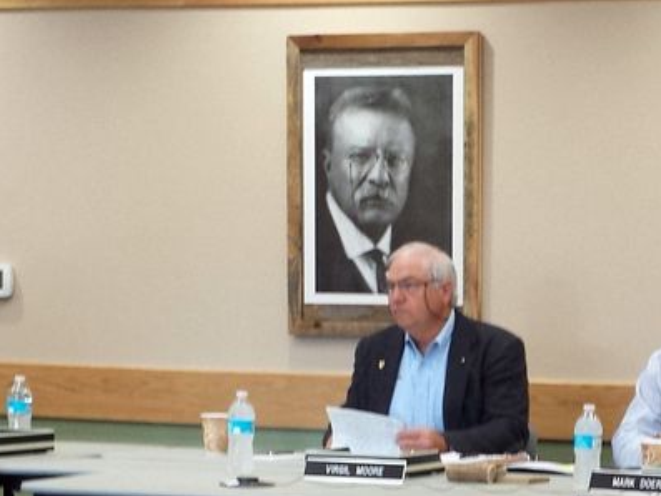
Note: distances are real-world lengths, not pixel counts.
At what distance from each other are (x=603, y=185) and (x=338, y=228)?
0.88m

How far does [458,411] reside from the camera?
5744 millimetres

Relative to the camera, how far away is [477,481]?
16.3 ft

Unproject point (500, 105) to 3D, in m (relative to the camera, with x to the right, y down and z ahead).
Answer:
(0.55, -0.46, 6.52)

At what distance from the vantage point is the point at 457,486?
487 cm

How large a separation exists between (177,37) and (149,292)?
87 cm

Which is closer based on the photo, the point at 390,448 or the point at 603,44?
the point at 390,448

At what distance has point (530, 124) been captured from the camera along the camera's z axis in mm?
6490

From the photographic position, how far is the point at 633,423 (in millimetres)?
5602

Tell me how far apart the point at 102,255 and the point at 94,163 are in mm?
316

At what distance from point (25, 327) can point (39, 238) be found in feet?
1.02

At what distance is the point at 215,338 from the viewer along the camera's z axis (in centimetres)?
683

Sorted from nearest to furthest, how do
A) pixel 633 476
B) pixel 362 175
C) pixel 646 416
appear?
pixel 633 476 → pixel 646 416 → pixel 362 175

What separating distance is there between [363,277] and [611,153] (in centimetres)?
90

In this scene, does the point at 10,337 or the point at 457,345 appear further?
the point at 10,337

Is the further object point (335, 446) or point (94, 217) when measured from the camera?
point (94, 217)

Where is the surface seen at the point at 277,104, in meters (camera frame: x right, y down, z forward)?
(-0.18, -0.48, 6.73)

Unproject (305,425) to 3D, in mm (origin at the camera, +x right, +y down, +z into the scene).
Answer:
(-82, 581, 6659)

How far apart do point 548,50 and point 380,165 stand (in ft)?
2.16

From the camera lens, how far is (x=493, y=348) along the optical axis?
5.75 m

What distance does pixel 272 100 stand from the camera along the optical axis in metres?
6.74

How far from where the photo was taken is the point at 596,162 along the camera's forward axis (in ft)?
21.1

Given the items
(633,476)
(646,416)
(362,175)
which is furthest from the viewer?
(362,175)
